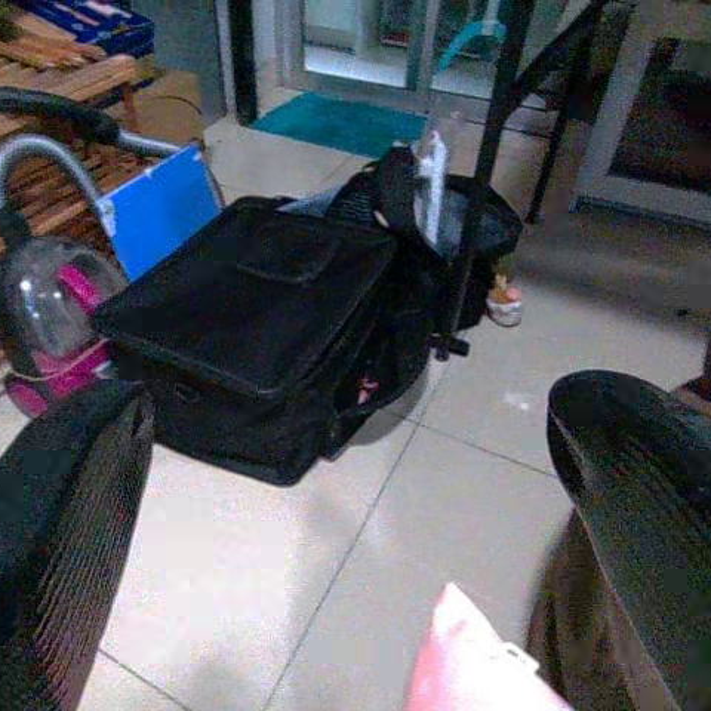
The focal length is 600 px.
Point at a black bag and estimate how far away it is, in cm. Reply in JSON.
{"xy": [267, 339], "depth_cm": 90.5}
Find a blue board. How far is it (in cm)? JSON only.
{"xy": [162, 206], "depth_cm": 118.1}
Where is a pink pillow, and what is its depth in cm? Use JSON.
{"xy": [471, 670], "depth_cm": 48.4}
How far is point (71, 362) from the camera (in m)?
0.982
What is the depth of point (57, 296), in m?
0.966
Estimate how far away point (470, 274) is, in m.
1.150
